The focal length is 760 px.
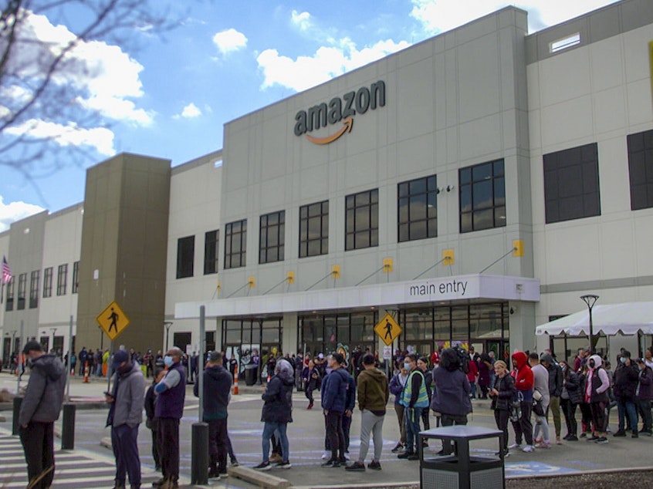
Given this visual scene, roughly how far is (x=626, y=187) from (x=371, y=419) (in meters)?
19.3

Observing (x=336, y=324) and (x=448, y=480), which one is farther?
(x=336, y=324)

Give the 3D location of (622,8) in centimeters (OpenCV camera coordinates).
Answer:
(1130, -903, 2902)

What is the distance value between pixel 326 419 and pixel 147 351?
4061 centimetres

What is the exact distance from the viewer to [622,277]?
2773 cm

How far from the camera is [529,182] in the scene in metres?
30.9

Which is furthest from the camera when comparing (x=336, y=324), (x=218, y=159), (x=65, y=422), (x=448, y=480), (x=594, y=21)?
(x=218, y=159)

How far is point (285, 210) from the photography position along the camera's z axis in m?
42.6

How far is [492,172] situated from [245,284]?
18464mm

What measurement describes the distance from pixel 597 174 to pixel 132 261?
1397 inches

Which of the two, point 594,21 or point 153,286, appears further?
point 153,286

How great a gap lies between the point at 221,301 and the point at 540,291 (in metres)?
20.0

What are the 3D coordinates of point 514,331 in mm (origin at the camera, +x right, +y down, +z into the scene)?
(7459, 3446, 30156)

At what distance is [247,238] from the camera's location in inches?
1777

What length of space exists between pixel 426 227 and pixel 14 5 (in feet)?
98.8

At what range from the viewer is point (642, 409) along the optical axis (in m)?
17.8

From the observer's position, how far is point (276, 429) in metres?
12.5

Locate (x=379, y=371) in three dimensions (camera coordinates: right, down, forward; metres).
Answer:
(0.89, 2.14, 12.81)

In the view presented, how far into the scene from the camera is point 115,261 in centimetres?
5450

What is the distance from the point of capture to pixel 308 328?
1590 inches

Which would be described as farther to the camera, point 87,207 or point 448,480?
point 87,207

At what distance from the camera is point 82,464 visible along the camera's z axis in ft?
42.1

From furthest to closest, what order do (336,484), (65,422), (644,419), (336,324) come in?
(336,324)
(644,419)
(65,422)
(336,484)
